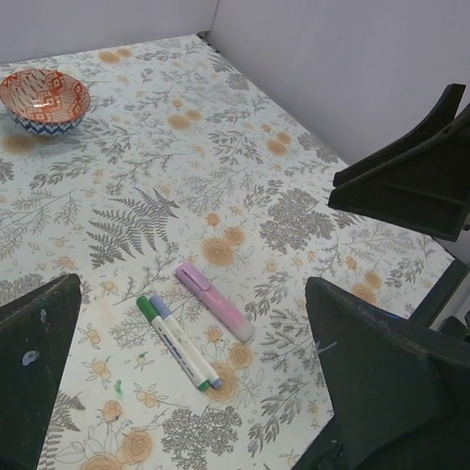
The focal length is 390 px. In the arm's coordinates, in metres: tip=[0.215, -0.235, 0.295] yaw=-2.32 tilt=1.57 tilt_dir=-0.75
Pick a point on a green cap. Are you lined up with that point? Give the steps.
Green cap: pixel (143, 304)
Going straight down, the gripper lands at: (106, 440)
Gap right in the image ≈ 0.018 m
Gap up in the image ≈ 0.139 m
Image right, in the arm's axes = (cos(yaw), sin(yaw)) = (cos(-2.32), sin(-2.32)) = (-0.681, -0.732)
Image up, in the arm's axes = (-sin(yaw), cos(yaw)) = (0.732, -0.681)
Move = gap right × image right + gap up × image up = 0.018 × (-0.681, -0.732) + 0.139 × (0.732, -0.681) = (0.089, -0.108) m
Goal = tip + move = (0.215, -0.235) + (0.089, -0.108) = (0.304, -0.343) m
Length of the move = √(0.089² + (-0.108)²) = 0.140 m
Lined up (within 0.02 m)? 0.140 ≥ 0.02, so no
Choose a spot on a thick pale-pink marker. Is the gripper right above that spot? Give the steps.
Thick pale-pink marker: pixel (187, 273)
Going straight down, the gripper lands at: (106, 440)
Gap right in the image ≈ 0.066 m
Gap up in the image ≈ 0.182 m
Image right, in the arm's axes = (cos(yaw), sin(yaw)) = (cos(-2.32), sin(-2.32)) = (-0.681, -0.732)
Image up, in the arm's axes = (-sin(yaw), cos(yaw)) = (0.732, -0.681)
Move = gap right × image right + gap up × image up = 0.066 × (-0.681, -0.732) + 0.182 × (0.732, -0.681) = (0.088, -0.172) m
Goal = tip + move = (0.215, -0.235) + (0.088, -0.172) = (0.303, -0.407) m
Length of the move = √(0.088² + (-0.172)²) = 0.193 m
Lined up (within 0.02 m)? 0.193 ≥ 0.02, so no
